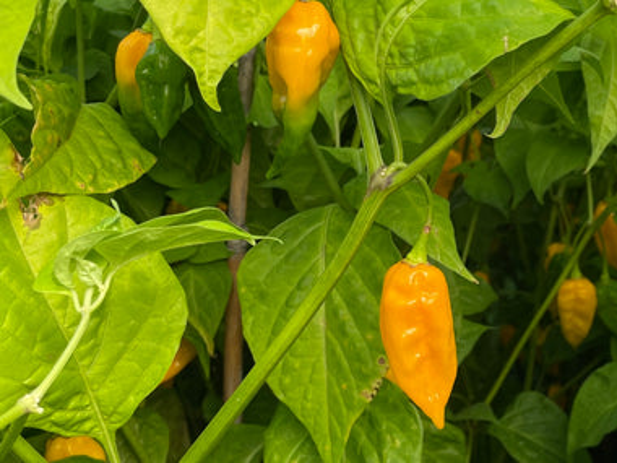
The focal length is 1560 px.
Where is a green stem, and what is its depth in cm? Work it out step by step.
Pixel: (366, 125)
Endpoints: (346, 65), (375, 171)
Apparent size = √((375 − 346)² + (171 − 65)²) = 110 px
Actual size ≈ 4.2 cm
Distance = focal length × actual size / apparent size = 1560 × 4.2 / 110 = 59.6 cm
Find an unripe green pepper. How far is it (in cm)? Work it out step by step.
Pixel: (161, 86)
Endpoints: (159, 39), (164, 137)
Apparent size = √((164 − 159)² + (137 − 39)²) = 98 px
Actual size ≈ 3.9 cm
Distance = focal length × actual size / apparent size = 1560 × 3.9 / 98 = 62.1 cm
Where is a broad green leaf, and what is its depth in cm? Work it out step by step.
Pixel: (88, 158)
Endpoints: (8, 195), (133, 138)
Apparent size = √((133 − 8)² + (195 − 138)²) = 137 px
Actual size ≈ 5.6 cm
Distance = focal length × actual size / apparent size = 1560 × 5.6 / 137 = 63.8 cm
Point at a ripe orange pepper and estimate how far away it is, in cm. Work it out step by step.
Pixel: (419, 335)
Endpoints: (408, 262), (435, 426)
Apparent size = √((435 − 408)² + (426 − 262)²) = 166 px
Actual size ≈ 6.5 cm
Distance = focal length × actual size / apparent size = 1560 × 6.5 / 166 = 61.1 cm
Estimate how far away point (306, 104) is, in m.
0.605
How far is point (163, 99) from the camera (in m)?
0.628
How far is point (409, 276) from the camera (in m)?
0.602
